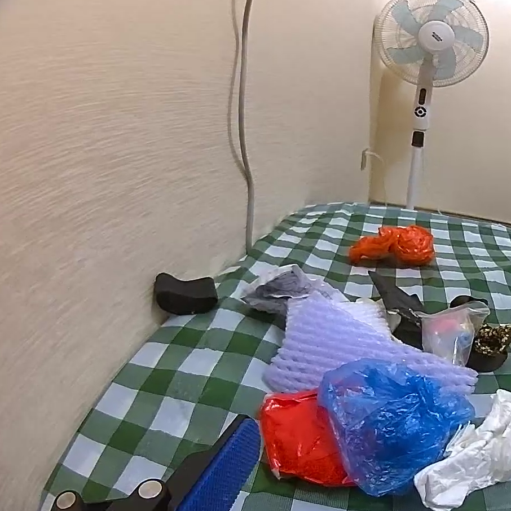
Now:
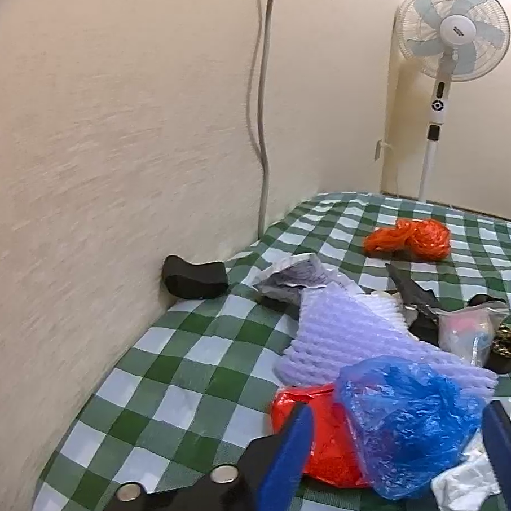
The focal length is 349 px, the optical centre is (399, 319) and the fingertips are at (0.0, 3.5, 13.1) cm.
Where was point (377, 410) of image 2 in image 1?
[359, 410]
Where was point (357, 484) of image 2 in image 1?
[344, 483]
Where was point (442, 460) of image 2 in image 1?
[424, 456]
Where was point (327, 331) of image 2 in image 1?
[312, 338]
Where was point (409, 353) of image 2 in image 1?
[390, 356]
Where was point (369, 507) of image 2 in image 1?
[357, 504]
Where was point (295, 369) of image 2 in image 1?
[283, 376]
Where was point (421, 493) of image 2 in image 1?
[405, 489]
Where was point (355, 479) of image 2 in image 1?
[341, 478]
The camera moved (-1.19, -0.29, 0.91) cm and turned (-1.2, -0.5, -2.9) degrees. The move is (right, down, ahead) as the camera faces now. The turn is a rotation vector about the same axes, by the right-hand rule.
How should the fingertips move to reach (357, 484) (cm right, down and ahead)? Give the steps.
Same point in image 1: (344, 483)
Lens distortion: too large to triangulate
Depth: about 17.7 cm
Right of the camera: about -2.3 cm
Down from the camera: about 9.2 cm
From the fingertips = (right, down, depth) - fingertips = (-2.3, 9.2, 17.7) - (0.0, 3.5, 13.1) = (-2.3, 5.7, 4.6) cm
Between the fingers? no
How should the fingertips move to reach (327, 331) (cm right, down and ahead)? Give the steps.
Same point in image 1: (312, 338)
Lens distortion: too large to triangulate
Depth: about 24.0 cm
Right of the camera = (x - centre x) * depth / focal length = (327 - 399) * 24.0 / 349 = -5.0 cm
Down from the camera = (y - centre y) * depth / focal length = (331 - 319) * 24.0 / 349 = 0.8 cm
From the fingertips = (right, down, depth) - fingertips = (-5.0, 0.8, 24.0) - (0.0, 3.5, 13.1) = (-5.0, -2.7, 10.9) cm
Between the fingers? no
